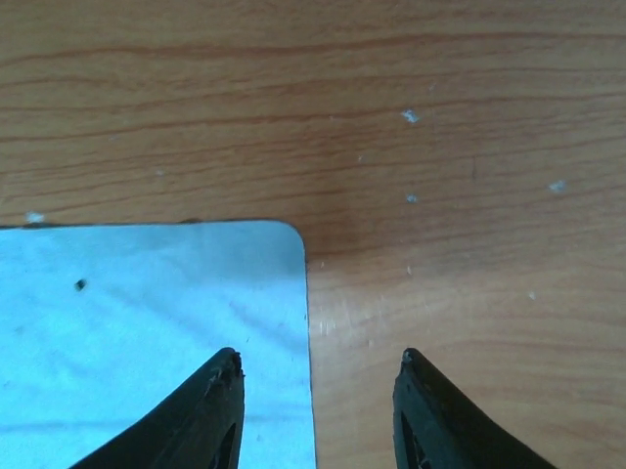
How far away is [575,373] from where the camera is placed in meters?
0.129

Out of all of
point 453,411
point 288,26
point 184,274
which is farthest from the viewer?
point 184,274

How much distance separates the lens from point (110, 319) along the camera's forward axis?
12.6 centimetres

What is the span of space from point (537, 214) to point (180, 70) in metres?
0.111

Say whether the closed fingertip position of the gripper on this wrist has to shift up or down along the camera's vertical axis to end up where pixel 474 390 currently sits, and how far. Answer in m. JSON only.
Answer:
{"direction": "down", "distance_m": 0.022}

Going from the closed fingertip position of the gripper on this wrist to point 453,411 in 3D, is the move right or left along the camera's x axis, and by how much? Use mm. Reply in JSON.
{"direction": "right", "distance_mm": 22}

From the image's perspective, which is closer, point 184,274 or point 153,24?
point 153,24

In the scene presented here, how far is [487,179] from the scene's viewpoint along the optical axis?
0.111 m

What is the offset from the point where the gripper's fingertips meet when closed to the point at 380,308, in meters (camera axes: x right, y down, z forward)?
(0.020, -0.008, 0.028)

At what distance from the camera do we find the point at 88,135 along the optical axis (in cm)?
10.9

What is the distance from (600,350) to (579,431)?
3.3 centimetres

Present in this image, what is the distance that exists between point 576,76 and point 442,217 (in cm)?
5.1

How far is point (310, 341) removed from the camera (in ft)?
0.417

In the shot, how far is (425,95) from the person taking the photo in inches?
4.13

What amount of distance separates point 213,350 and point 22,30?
10.7 centimetres

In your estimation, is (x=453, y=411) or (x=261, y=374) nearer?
(x=453, y=411)

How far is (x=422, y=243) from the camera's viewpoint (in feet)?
0.384

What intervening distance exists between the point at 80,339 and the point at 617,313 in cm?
17.8

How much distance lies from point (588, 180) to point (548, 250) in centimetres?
2.3

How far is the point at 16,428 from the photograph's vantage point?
0.139m

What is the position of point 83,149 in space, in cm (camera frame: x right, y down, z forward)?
(-6.7, -2.4, 11.0)

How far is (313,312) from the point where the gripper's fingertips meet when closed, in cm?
2.9

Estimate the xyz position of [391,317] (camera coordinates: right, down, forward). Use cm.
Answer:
(2.6, 2.7, 12.4)

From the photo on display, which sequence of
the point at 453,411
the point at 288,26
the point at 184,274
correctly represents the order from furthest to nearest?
the point at 184,274 → the point at 288,26 → the point at 453,411

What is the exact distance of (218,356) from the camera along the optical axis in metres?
0.086

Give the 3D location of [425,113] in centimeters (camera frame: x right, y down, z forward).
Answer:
(3.2, -3.3, 10.6)

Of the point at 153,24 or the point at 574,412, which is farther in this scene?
the point at 574,412
